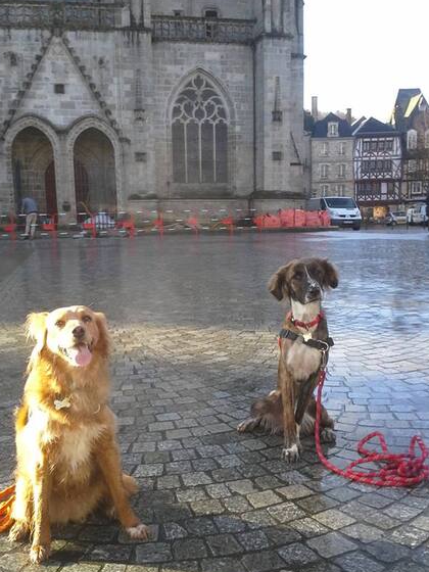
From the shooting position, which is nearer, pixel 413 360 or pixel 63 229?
pixel 413 360

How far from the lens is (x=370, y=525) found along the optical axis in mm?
2799

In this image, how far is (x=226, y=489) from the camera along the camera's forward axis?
3.19m

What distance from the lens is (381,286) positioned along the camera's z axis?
1038 cm

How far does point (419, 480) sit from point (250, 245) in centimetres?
1689

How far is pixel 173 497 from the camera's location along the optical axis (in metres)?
3.13

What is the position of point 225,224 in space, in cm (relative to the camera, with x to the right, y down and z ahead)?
(58, -332, 3040)

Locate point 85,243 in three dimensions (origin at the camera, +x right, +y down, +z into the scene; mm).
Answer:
(-5140, -1686, 22610)

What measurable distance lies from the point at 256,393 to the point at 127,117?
86.7ft

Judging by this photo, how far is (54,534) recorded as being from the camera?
110 inches

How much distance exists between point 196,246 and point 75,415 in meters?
17.7

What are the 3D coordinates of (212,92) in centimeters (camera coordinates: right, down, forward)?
(-8, -1063, 3112)

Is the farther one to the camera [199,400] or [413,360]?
[413,360]

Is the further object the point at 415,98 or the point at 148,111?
the point at 415,98

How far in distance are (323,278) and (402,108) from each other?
82757mm

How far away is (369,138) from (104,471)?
255 feet

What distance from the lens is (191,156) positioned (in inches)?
1241

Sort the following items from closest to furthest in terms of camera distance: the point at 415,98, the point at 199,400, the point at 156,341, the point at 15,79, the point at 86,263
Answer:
1. the point at 199,400
2. the point at 156,341
3. the point at 86,263
4. the point at 15,79
5. the point at 415,98

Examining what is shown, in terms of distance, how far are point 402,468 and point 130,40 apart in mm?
29013

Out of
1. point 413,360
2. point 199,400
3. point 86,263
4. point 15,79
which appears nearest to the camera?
point 199,400

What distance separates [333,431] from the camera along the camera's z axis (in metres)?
3.95

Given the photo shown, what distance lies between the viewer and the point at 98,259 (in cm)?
1578

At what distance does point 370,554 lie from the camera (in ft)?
8.41
